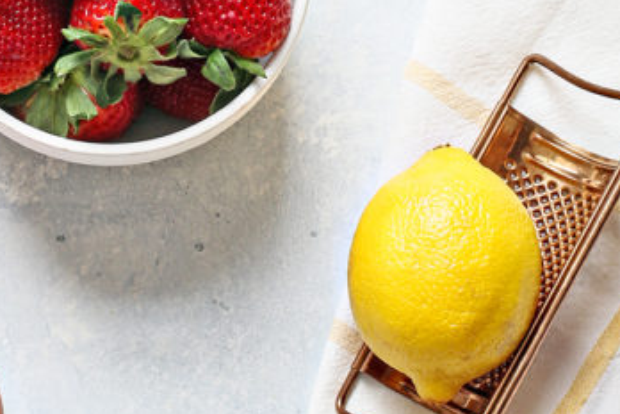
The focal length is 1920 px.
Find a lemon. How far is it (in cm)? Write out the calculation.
Location: (444, 272)
Edges: (437, 398), (451, 145)
Apparent size = sqrt((451 - 437)^2 + (398 - 145)^2) = 253 px
Real size: about 7.6 cm
Depth = focal length * real size / apparent size = 1920 * 7.6 / 253 = 57.7 cm
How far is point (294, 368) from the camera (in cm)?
64.3
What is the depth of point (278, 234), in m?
0.65
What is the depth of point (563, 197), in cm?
61.6
